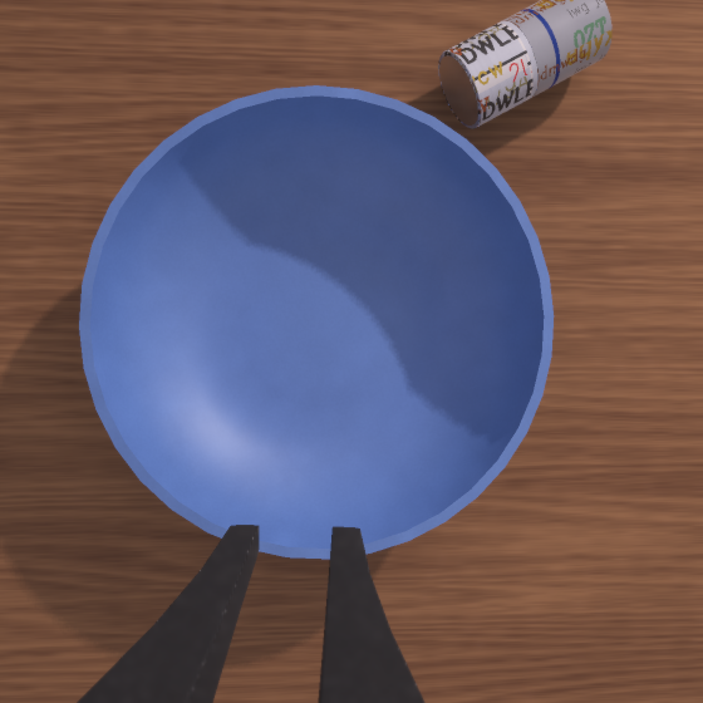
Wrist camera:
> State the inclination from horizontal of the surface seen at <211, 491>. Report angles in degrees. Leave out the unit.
61
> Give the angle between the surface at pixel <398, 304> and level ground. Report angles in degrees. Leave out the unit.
0
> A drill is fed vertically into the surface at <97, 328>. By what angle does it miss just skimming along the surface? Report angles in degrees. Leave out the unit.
14
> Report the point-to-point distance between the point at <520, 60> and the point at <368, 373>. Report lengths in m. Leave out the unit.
0.110
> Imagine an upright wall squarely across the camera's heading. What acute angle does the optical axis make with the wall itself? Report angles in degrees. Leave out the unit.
4
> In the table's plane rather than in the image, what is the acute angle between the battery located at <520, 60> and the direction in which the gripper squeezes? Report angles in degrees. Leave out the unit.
31
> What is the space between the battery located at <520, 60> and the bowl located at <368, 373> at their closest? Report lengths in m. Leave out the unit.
0.020
